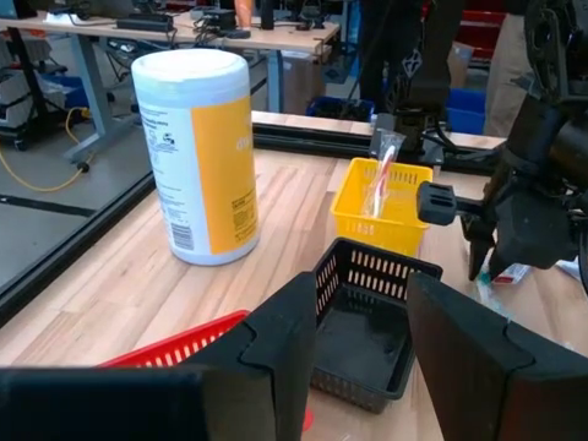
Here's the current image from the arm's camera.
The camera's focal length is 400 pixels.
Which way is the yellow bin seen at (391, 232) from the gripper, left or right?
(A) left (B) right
B
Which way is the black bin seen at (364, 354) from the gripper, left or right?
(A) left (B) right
B
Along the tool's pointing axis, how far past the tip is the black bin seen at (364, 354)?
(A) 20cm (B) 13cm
A
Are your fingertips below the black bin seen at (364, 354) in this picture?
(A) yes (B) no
B
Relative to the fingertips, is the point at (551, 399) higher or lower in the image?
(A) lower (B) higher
A
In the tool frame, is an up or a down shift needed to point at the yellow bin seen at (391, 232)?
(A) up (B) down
B
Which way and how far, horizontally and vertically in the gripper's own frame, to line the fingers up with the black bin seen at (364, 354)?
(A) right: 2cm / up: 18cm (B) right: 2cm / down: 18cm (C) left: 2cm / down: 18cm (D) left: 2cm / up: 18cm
B
